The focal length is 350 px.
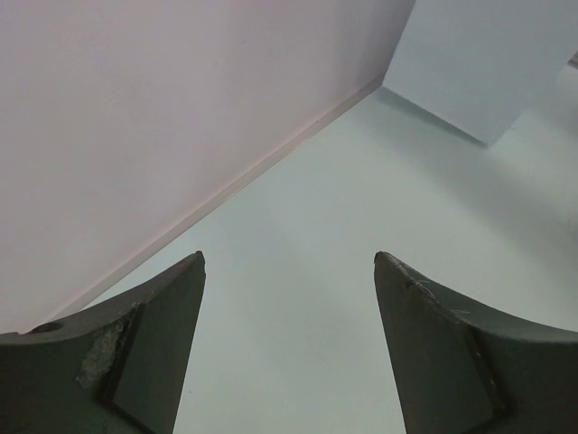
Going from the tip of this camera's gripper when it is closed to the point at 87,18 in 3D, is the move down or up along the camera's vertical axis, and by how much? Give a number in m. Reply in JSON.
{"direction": "up", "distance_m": 0.228}

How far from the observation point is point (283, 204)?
624 mm

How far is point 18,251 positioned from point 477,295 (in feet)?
2.146

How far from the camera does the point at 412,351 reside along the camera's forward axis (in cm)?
10.4

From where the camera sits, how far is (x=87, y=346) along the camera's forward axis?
0.065 m

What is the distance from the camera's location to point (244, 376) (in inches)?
20.17

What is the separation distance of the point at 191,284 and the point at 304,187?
51.0cm

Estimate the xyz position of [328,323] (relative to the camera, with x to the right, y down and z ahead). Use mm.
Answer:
(53, 152, 520)

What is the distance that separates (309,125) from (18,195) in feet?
1.573

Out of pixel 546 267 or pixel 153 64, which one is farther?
pixel 546 267

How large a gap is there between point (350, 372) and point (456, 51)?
19.32 inches

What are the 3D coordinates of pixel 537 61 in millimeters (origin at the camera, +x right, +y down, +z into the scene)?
(337, -218, 480)

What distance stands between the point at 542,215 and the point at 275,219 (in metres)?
0.413

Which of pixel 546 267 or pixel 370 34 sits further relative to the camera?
pixel 370 34

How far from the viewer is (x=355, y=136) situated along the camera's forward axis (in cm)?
65.3

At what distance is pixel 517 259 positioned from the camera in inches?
19.74

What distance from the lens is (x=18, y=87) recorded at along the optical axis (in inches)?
14.59

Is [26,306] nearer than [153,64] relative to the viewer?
No

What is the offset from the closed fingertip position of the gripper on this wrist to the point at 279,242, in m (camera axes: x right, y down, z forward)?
(-0.019, 0.021, 0.444)

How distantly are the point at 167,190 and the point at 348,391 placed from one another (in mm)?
416

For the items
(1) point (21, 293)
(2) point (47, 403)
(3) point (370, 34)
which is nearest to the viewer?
(2) point (47, 403)

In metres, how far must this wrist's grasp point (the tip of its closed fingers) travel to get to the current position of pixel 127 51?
0.387

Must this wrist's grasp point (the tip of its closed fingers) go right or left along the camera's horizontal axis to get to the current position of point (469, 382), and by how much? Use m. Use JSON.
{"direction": "right", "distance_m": 0.038}

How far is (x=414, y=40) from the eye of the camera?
547 millimetres

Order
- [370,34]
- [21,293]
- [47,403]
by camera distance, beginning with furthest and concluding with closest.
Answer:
[370,34], [21,293], [47,403]

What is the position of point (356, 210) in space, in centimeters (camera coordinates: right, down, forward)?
(10.7, -1.6, 58.9)

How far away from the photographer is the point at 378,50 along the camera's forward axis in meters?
0.667
